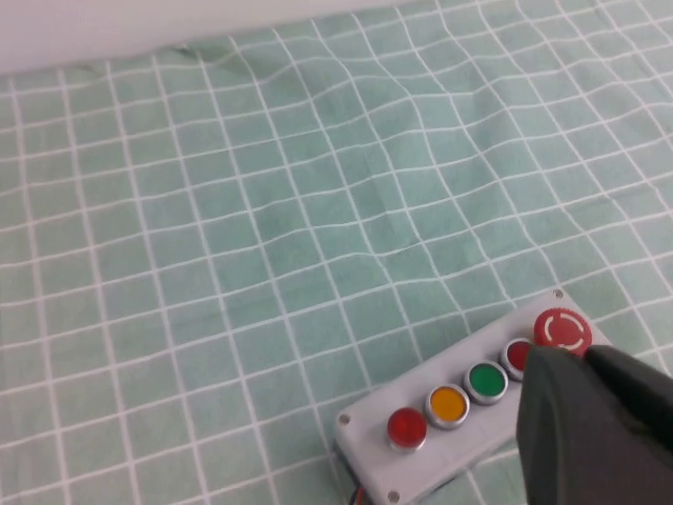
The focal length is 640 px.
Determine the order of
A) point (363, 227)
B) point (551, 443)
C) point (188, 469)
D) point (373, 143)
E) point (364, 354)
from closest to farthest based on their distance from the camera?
point (551, 443) < point (188, 469) < point (364, 354) < point (363, 227) < point (373, 143)

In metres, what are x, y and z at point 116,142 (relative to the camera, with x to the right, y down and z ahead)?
(-0.214, -0.118, 0.642)

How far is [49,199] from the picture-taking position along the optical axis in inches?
23.86

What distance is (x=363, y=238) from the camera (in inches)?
22.93

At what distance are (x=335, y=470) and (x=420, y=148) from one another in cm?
32.4

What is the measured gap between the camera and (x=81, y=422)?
1.632 ft

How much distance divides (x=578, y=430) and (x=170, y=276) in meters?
0.51

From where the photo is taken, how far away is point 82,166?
0.63 meters

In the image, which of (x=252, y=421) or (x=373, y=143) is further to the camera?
(x=373, y=143)

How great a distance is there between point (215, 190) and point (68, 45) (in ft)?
0.81

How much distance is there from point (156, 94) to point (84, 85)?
0.08 meters

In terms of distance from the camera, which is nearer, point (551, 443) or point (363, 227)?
point (551, 443)

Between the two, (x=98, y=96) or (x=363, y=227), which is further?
(x=98, y=96)

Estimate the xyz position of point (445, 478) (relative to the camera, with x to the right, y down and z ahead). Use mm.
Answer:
(75, 141, 415)

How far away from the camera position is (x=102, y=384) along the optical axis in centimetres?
51.3

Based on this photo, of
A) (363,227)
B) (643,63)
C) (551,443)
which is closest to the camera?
(551,443)

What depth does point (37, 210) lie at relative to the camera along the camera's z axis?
1.964 ft

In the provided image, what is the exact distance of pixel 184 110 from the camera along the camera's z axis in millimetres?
665

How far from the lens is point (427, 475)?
1.354 ft

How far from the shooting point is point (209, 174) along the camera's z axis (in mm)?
622

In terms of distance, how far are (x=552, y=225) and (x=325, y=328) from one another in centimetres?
23.4

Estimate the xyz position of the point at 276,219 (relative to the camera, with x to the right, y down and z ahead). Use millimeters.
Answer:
(-50, -39, 594)

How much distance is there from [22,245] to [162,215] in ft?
0.41
